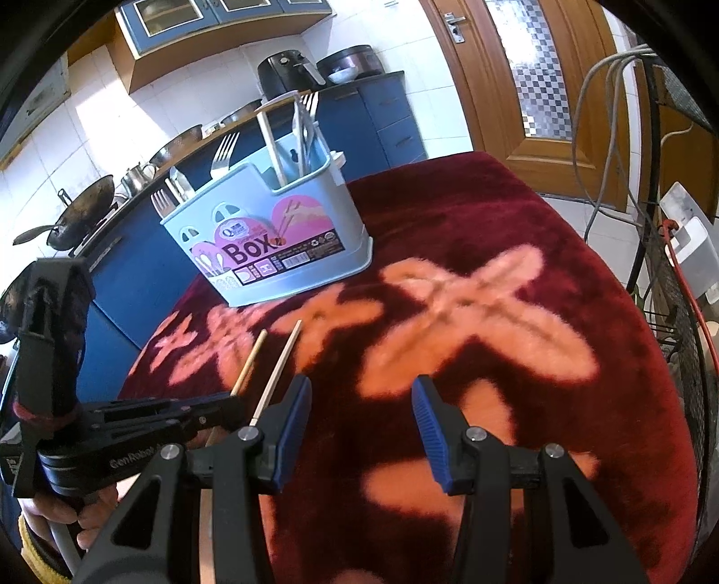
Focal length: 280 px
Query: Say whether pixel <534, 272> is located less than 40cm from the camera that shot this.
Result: yes
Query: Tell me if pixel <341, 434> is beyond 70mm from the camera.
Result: yes
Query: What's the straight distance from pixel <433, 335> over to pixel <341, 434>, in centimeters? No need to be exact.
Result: around 8cm
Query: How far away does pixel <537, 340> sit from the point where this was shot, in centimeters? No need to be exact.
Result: around 13cm
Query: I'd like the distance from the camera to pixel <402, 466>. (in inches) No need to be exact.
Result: around 5in
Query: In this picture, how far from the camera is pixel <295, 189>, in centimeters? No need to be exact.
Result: around 20cm
